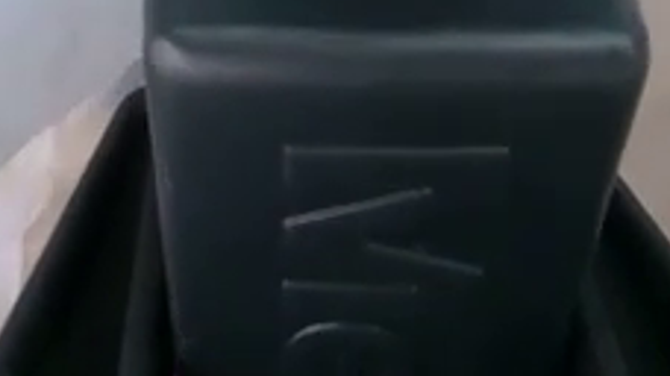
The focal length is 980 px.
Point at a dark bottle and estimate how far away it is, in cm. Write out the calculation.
Location: (395, 54)
Edge pixels: (154, 124), (627, 124)
Size in pixels = 627 - 154 = 473 px
Physical size ≈ 3.2 cm
Distance from the camera = focal length · physical size / size in pixels = 980 · 3.2 / 473 = 6.6 cm
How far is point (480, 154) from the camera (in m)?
0.067
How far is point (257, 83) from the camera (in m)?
0.063
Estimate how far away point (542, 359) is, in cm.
8.2
